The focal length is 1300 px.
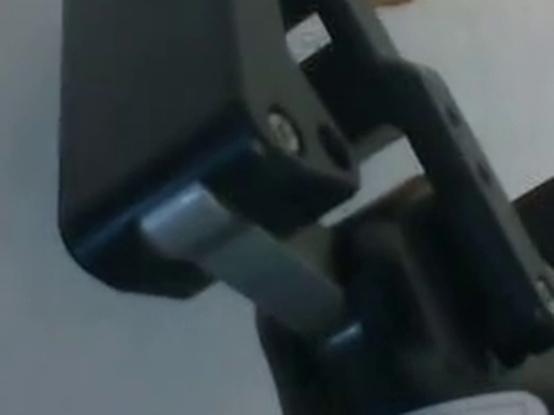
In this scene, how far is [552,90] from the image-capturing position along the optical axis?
36.8 cm

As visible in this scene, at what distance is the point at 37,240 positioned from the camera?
37.8 cm

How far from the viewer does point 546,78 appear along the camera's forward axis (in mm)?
365

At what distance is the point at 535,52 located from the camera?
0.359 meters

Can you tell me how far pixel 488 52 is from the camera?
35.8 cm

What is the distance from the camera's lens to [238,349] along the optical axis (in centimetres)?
41.4
